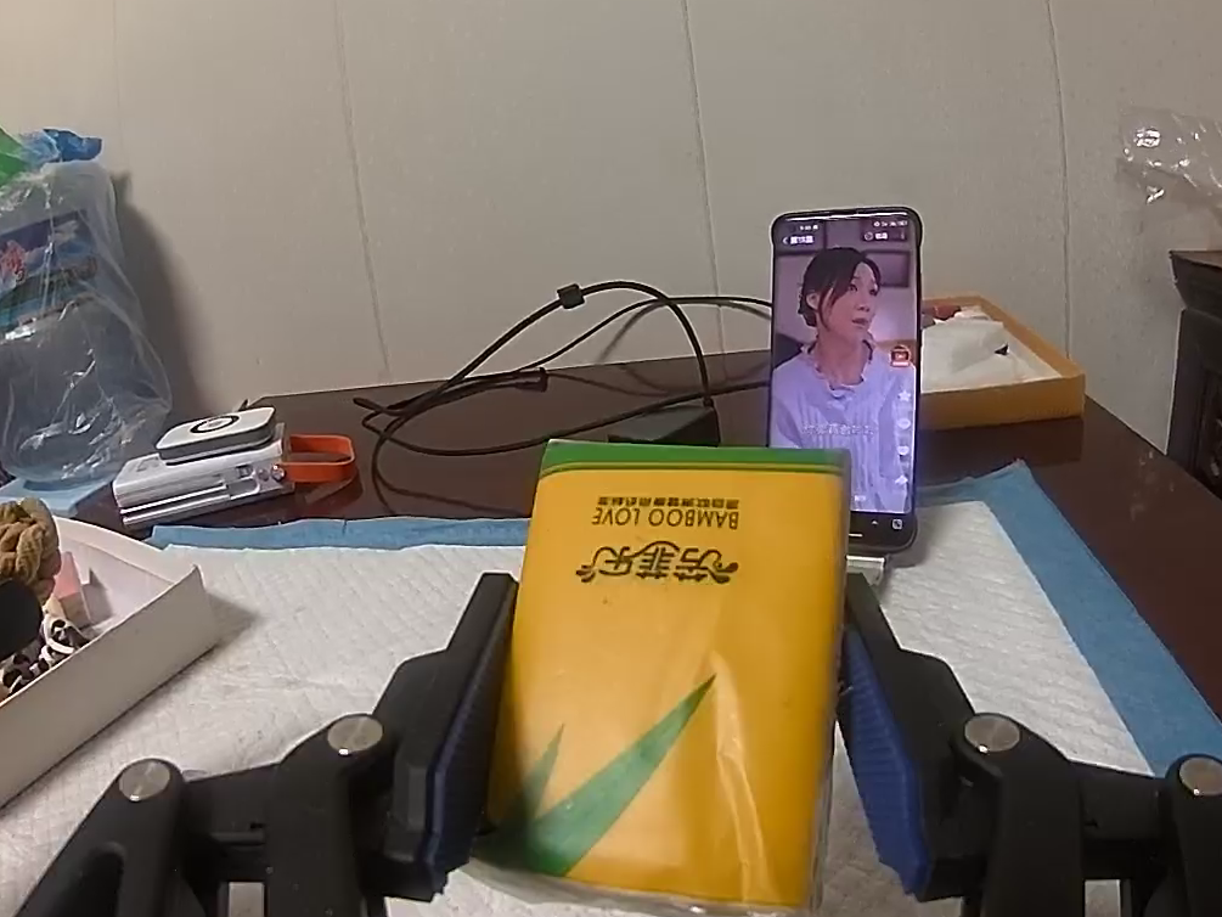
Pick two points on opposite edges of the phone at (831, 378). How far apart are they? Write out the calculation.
True span ≈ 7.1 cm
Edges: (770, 377), (918, 381)
Span in pixels = √((918 - 770)² + (381 - 377)²) = 148 px
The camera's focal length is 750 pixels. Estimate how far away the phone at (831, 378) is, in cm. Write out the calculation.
Distance = focal length × true span / span in pixels = 750 × 7.1 / 148 = 36.0 cm
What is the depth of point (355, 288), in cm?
82.5
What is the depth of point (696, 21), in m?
0.699
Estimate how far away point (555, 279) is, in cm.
79.6
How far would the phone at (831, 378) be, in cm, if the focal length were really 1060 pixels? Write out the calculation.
Distance = focal length × true span / span in pixels = 1060 × 7.1 / 148 = 50.9 cm
